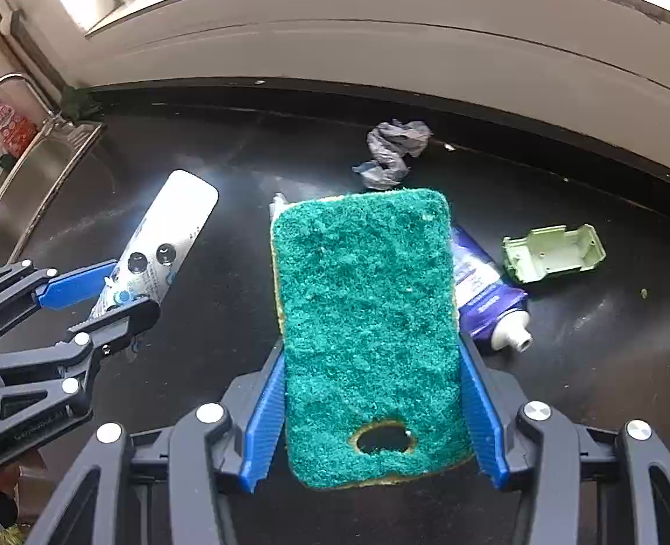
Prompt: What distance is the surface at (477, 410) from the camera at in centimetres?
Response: 8.5 cm

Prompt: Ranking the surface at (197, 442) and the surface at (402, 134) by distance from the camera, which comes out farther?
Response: the surface at (402, 134)

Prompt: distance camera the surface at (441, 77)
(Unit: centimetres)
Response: 25.5 cm

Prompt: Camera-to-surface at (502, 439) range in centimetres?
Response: 6.8 cm

